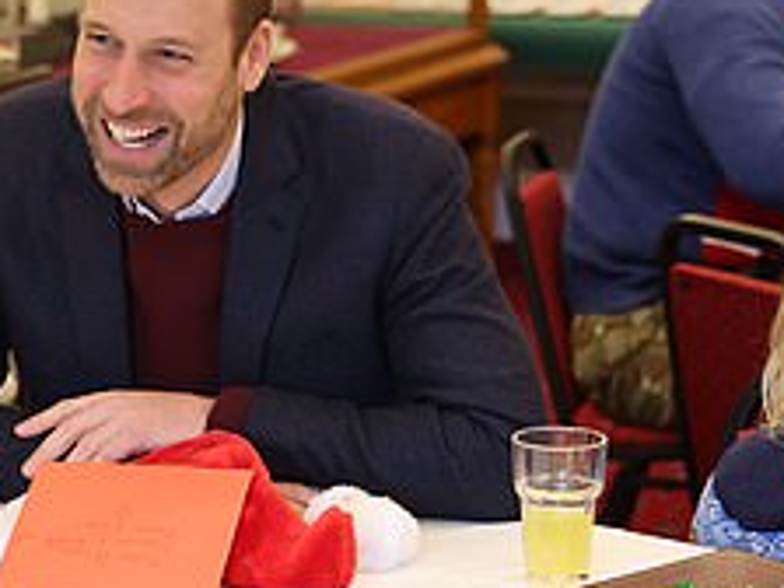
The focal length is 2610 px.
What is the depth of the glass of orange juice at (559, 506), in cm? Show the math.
Edge pixels: (559, 425), (559, 585)
True size ≈ 15.4 cm
Apparent size = 585 - 425 = 160 px
Distance from the camera = focal length × true size / apparent size = 2610 × 15.4 / 160 = 251.2 cm
